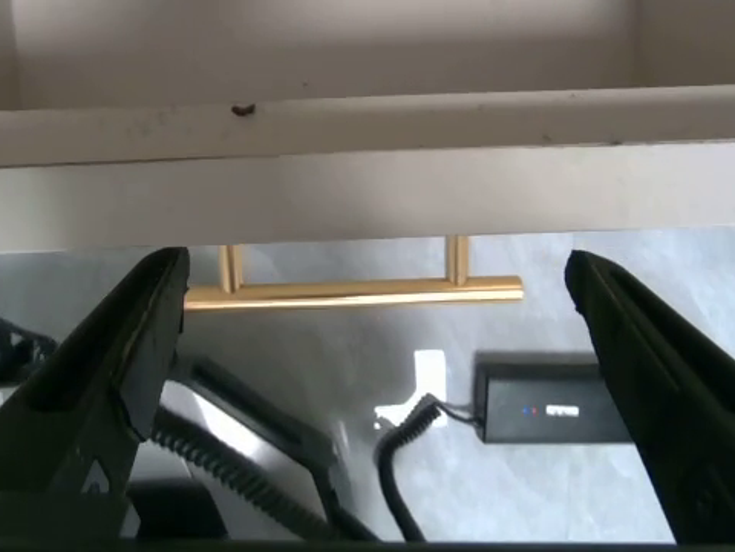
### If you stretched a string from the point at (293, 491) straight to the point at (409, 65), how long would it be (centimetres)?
Just about 35.2cm.

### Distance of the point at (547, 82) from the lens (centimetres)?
Roughly 26.9cm.

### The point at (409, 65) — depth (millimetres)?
About 264mm from the camera.

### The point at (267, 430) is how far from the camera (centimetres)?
It's roughly 43.0cm from the lens.

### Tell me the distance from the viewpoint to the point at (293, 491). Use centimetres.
I'd estimate 43.0cm.

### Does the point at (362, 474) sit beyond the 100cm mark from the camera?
no

